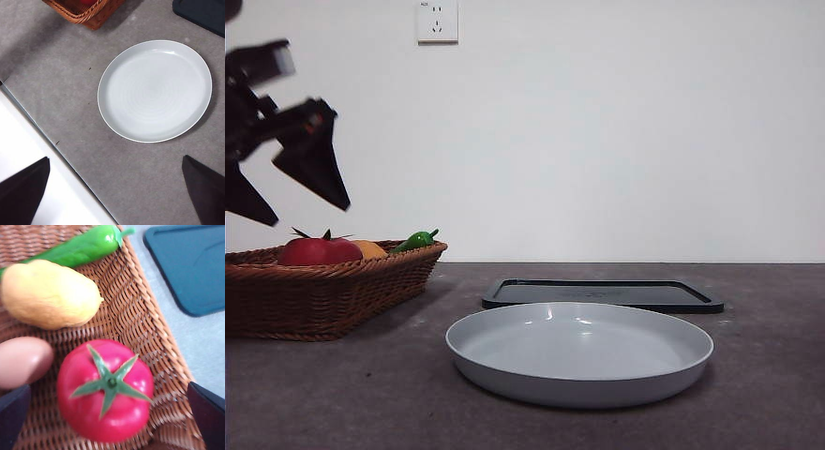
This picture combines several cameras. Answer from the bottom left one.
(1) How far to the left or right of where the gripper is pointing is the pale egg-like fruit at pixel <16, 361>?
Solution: left: 3.2 in
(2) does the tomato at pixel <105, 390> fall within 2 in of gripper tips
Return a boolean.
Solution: true
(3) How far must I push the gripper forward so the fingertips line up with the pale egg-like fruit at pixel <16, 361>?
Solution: 2.3 in
